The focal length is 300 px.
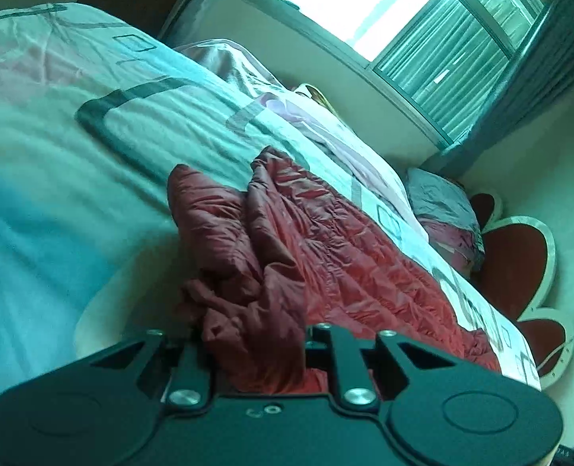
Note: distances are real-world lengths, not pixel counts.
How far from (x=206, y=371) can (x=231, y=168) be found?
10.93 inches

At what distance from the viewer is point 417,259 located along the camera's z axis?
502 mm

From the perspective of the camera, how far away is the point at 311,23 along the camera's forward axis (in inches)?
53.74

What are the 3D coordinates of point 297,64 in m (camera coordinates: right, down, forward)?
(0.069, -0.957, 1.503)

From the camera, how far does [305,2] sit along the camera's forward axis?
1.364 meters

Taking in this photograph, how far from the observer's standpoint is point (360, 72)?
4.948 feet

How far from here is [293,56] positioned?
1.478m

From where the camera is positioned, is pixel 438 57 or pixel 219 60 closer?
pixel 219 60

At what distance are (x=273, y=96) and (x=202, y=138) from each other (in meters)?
0.329

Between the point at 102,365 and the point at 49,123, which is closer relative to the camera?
the point at 102,365

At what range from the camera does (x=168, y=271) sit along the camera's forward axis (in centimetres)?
19.8

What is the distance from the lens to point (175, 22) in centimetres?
127.1

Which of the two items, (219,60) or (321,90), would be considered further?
(321,90)

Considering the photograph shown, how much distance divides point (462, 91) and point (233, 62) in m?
1.512

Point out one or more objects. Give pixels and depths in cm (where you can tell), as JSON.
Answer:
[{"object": "pink-white quilt", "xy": [319, 123], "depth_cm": 66.3}, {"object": "pillow", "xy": [443, 207], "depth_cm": 138.6}, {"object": "red quilted jacket", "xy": [319, 258]}, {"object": "red flower-shaped headboard", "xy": [519, 258], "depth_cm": 123.2}, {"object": "bright window", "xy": [379, 7]}]

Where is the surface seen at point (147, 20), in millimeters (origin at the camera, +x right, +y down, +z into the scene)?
(-825, -1298, 1315)

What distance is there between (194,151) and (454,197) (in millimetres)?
1563

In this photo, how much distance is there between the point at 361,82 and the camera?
5.053 feet
